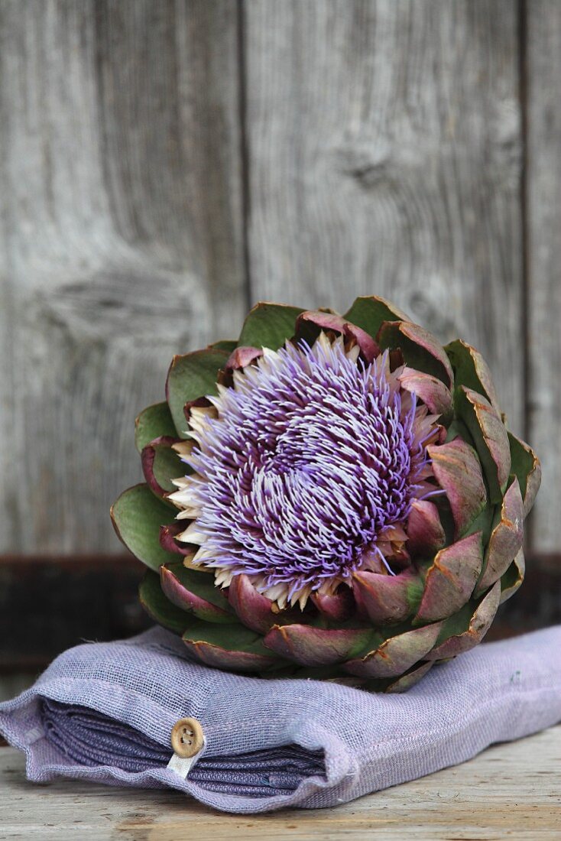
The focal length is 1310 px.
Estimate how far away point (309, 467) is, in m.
0.401
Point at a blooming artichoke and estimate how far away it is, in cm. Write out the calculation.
Location: (327, 498)
Endpoints: (111, 512), (539, 482)
Size in the image = √((539 − 111)² + (512 − 482)²) = 429 px
Physical size ≈ 13.0 cm
Distance from the camera = focal length × physical size ÷ size in the image = 1310 × 13.0 ÷ 429 = 39.7 cm
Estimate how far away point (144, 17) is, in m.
0.529
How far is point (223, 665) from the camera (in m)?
0.394
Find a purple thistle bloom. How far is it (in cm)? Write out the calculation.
Location: (306, 470)
Endpoints: (217, 581), (401, 369)
Size in the image = √((401 − 217)² + (581 − 369)²) = 281 px
Physical size ≈ 8.7 cm
Distance from the camera = focal length × physical size ÷ size in the image = 1310 × 8.7 ÷ 281 = 40.6 cm
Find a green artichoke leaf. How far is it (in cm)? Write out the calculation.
Location: (486, 438)
Endpoints: (464, 385), (501, 499)
Size in the image = √((501 − 464)² + (499 − 385)²) = 120 px
Physical size ≈ 3.6 cm
Distance from the camera = focal length × physical size ÷ size in the image = 1310 × 3.6 ÷ 120 = 39.3 cm
